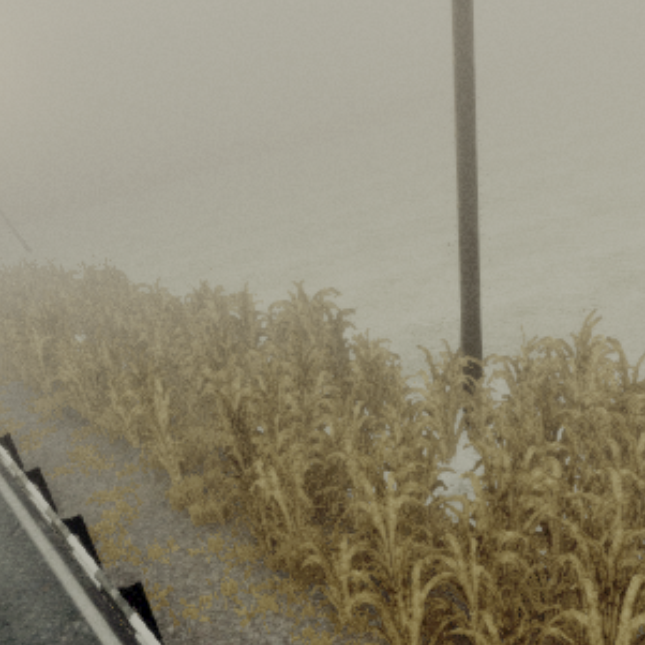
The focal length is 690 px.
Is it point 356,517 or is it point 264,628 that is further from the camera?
point 356,517

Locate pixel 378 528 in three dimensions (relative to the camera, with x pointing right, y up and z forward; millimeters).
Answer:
(567, -2155, 7032)

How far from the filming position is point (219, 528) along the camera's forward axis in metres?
9.04

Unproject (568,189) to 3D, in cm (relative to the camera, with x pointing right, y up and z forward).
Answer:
(879, 455, 2822)

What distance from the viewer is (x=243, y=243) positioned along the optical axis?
32.8 meters

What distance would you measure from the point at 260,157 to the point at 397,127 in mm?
13436

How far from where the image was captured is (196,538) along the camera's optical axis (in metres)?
8.88

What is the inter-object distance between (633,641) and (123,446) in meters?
9.27

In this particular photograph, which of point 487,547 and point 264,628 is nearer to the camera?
point 487,547

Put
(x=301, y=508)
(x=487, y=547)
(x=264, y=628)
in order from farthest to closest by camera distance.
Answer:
(x=301, y=508) → (x=264, y=628) → (x=487, y=547)

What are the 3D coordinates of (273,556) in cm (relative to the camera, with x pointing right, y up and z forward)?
(-59, -282, 792)

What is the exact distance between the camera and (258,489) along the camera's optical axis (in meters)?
8.21

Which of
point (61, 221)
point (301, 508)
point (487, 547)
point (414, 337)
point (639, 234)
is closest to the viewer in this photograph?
point (487, 547)

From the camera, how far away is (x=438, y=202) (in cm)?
3159

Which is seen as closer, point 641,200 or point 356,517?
point 356,517

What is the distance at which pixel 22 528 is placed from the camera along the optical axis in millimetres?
9605

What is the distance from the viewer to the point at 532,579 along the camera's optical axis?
6406 millimetres

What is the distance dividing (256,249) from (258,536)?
23137 mm

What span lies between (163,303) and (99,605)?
11682 mm

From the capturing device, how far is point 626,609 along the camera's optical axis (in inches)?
189
